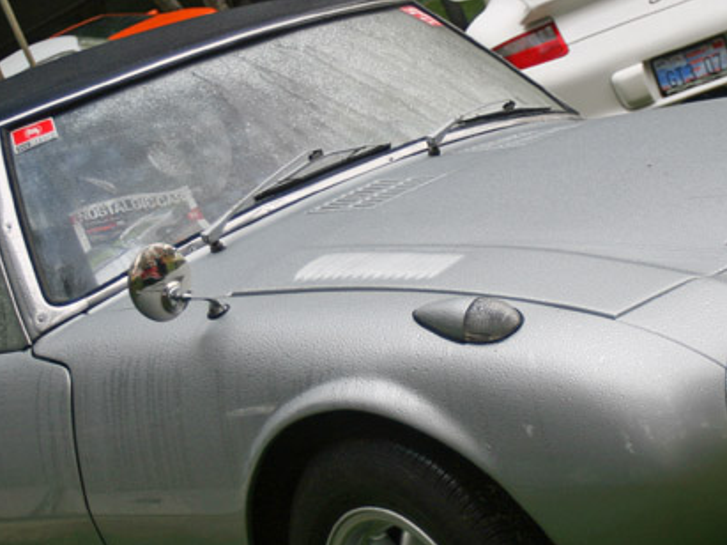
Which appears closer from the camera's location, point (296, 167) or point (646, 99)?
point (296, 167)

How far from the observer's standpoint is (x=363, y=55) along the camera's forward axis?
451 centimetres

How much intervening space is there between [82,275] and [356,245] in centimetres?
75

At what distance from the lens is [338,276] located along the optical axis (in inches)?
132

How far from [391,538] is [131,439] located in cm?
66

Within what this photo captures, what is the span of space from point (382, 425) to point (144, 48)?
1664 millimetres

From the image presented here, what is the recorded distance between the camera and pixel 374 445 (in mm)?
3092

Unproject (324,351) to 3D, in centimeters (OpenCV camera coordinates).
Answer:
(-7, 14, 316)

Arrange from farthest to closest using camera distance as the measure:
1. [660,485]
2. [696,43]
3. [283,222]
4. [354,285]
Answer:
1. [696,43]
2. [283,222]
3. [354,285]
4. [660,485]

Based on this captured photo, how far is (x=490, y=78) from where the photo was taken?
4.72 meters

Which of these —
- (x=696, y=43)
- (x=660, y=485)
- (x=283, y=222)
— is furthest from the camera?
(x=696, y=43)

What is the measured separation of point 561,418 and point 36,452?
1498 millimetres

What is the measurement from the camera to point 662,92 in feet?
25.9

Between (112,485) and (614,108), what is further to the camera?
(614,108)

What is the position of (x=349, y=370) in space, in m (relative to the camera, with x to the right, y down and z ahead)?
(-0.02, 0.17, 3.09)

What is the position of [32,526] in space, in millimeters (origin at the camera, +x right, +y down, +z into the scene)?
(-729, 561, 3943)

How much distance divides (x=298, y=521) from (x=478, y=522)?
0.46 metres

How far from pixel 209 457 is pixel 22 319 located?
76 centimetres

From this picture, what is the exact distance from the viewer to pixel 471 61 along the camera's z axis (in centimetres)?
479

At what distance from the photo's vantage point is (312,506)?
10.6 ft

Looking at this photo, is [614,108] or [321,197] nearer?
[321,197]

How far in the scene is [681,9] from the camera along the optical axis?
312 inches

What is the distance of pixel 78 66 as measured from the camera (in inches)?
174
